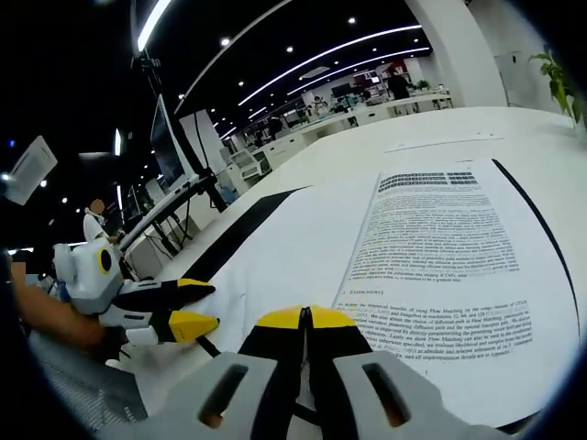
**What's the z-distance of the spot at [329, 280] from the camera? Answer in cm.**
14.4 centimetres

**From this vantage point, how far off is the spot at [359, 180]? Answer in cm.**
28.0 centimetres

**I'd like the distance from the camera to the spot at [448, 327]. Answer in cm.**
6.9 centimetres

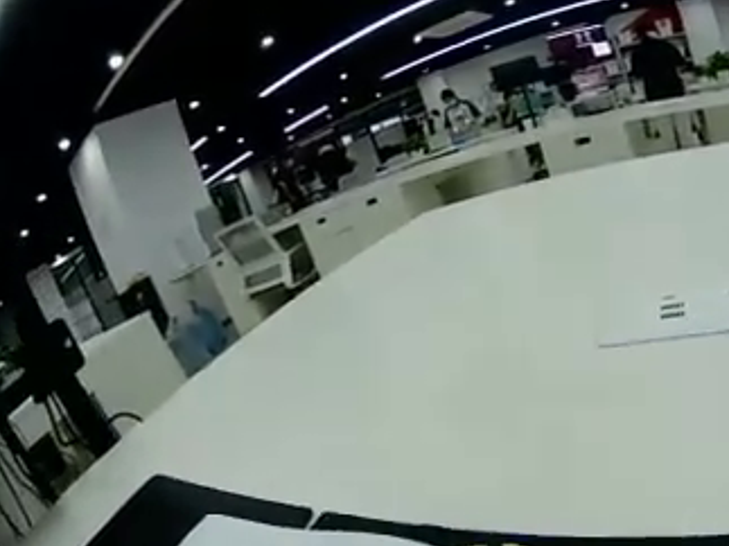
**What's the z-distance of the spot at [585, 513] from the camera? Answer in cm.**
12.2 centimetres

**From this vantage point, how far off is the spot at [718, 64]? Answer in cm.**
371.6 centimetres

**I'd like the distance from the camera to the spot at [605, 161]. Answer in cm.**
180.5 centimetres

